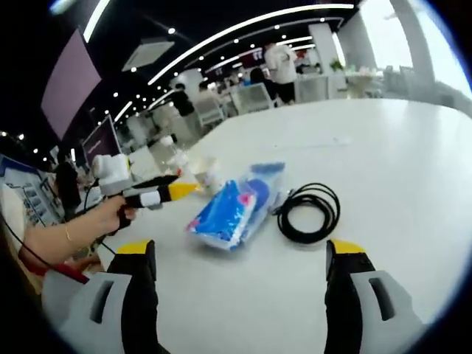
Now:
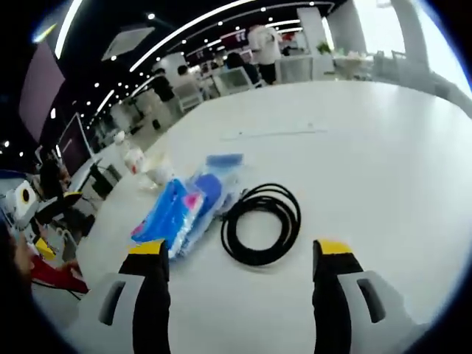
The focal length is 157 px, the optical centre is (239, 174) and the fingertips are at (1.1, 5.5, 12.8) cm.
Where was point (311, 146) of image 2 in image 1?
[338, 156]
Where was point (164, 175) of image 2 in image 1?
[213, 178]
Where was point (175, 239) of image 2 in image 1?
[235, 230]
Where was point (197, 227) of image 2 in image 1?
[253, 220]
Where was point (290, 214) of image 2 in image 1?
[329, 206]
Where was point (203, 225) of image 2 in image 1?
[259, 218]
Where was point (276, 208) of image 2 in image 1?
[319, 203]
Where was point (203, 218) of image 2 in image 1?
[258, 213]
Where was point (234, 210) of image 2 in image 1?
[286, 205]
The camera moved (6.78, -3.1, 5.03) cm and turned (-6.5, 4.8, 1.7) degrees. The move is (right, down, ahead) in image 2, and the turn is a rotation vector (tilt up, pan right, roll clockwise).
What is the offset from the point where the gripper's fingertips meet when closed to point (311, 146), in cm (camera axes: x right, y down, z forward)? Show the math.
Match in image 1: (338, 156)
Lens distortion: too large to triangulate
Depth by eye ≈ 29.4 cm
Right of the camera ≈ 14.9 cm
Down from the camera ≈ -5.7 cm
Offset = (right, down, depth) - fingertips = (14.9, -5.7, 29.4) - (1.1, 5.5, 12.8) = (13.8, -11.2, 16.6) cm
Between the fingers? no
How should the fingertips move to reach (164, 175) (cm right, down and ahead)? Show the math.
Match in image 1: (213, 178)
Lens distortion: too large to triangulate
Depth by eye ≈ 30.4 cm
Right of the camera ≈ -15.6 cm
Down from the camera ≈ 0.2 cm
Offset = (right, down, depth) - fingertips = (-15.6, 0.2, 30.4) - (1.1, 5.5, 12.8) = (-16.7, -5.3, 17.6) cm
Between the fingers? no
